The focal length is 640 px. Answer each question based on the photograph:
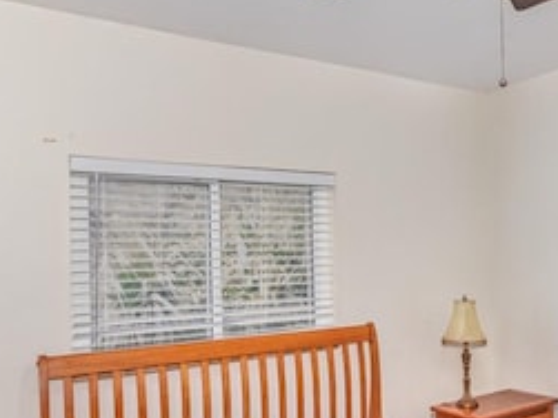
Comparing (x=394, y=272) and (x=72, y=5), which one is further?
(x=394, y=272)

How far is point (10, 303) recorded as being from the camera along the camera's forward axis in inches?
114

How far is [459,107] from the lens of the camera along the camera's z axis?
4.08m

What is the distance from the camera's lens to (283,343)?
3.27 m

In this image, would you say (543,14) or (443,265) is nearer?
(543,14)

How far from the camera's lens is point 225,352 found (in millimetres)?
3142

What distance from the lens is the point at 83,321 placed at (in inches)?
119

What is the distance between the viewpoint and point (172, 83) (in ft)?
10.7

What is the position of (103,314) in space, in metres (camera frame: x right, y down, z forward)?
(-0.76, 0.49, 3.08)

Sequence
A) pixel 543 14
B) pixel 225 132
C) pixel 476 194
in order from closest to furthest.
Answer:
pixel 543 14 < pixel 225 132 < pixel 476 194

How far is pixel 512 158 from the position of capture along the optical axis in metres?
3.97

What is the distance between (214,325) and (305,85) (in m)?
1.37

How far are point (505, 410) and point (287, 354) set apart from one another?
49.2 inches

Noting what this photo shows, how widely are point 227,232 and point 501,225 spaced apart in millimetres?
1828

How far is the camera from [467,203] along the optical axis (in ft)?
13.3

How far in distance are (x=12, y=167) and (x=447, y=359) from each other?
2562 millimetres

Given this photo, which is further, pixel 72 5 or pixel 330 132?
pixel 330 132

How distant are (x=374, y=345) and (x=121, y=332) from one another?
1.29 meters

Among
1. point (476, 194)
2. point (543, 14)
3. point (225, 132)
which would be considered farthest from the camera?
point (476, 194)

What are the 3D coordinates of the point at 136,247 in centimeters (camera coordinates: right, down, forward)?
(-63, 19, 316)

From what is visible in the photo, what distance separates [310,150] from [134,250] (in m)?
1.06

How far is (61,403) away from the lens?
289 cm

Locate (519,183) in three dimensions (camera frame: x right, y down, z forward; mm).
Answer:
(1539, -166, 3900)
